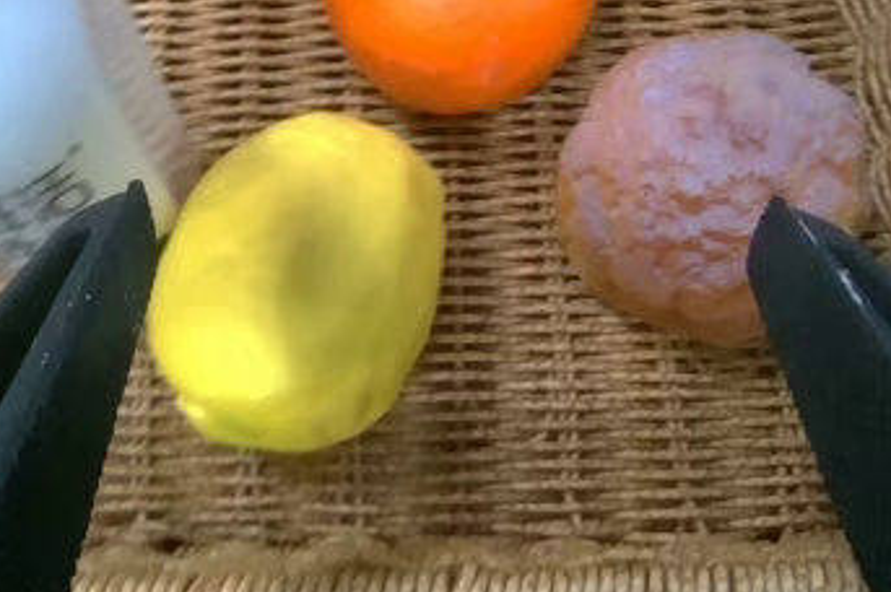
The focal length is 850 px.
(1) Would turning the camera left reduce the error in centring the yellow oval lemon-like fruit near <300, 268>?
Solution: yes
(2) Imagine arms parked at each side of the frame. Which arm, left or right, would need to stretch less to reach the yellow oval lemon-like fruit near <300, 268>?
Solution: left
